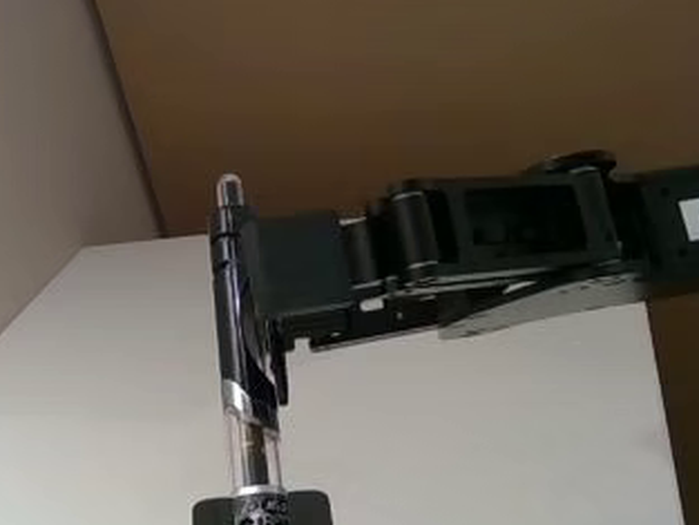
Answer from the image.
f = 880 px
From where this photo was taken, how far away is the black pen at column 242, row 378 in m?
0.171 m
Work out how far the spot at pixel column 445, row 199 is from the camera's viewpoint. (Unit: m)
0.165 m
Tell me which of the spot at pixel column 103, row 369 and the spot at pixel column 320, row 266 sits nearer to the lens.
the spot at pixel column 320, row 266
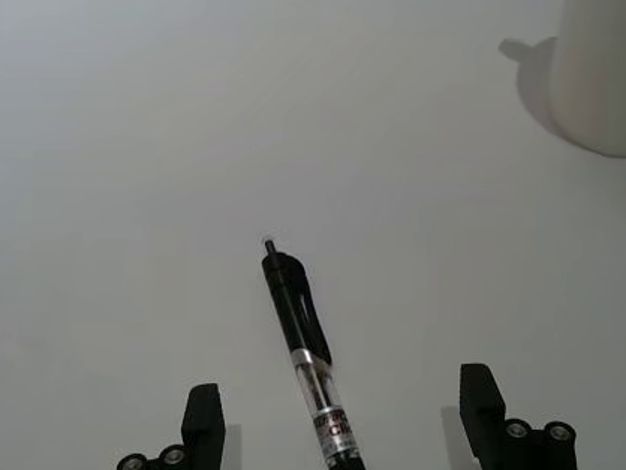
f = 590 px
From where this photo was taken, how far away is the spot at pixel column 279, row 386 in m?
0.221 m
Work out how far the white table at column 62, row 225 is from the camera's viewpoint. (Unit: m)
0.262 m
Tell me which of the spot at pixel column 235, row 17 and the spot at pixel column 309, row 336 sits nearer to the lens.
the spot at pixel column 309, row 336
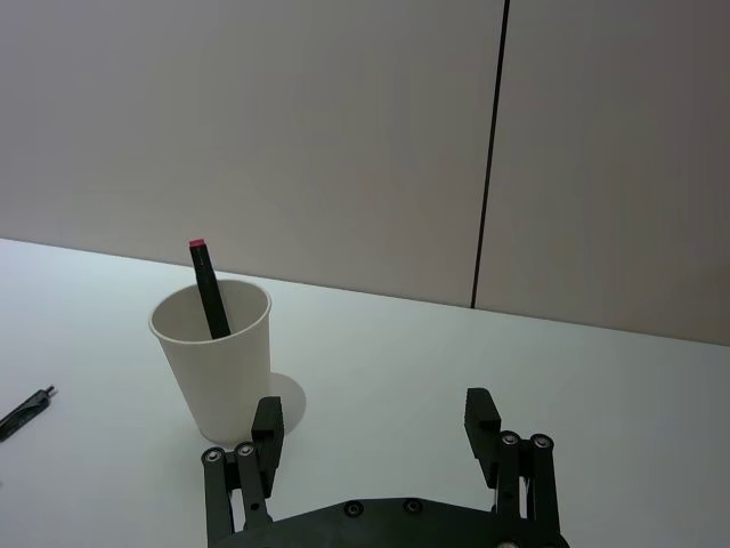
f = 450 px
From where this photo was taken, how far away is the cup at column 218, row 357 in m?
0.306 m
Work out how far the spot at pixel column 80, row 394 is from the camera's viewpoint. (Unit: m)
0.421 m
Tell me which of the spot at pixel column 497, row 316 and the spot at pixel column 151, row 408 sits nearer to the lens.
the spot at pixel column 151, row 408
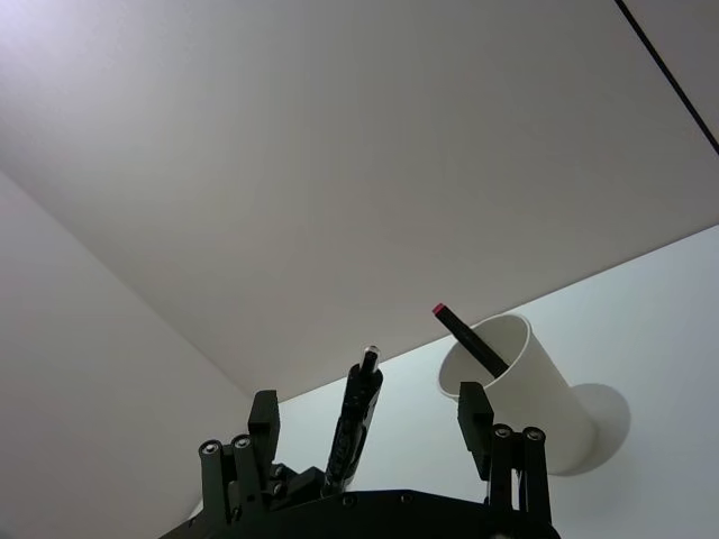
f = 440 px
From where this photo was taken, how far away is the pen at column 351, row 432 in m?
0.144 m
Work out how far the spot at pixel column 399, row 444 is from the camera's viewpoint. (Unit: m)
0.549 m
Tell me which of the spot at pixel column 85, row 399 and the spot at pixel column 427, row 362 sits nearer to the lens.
the spot at pixel column 427, row 362
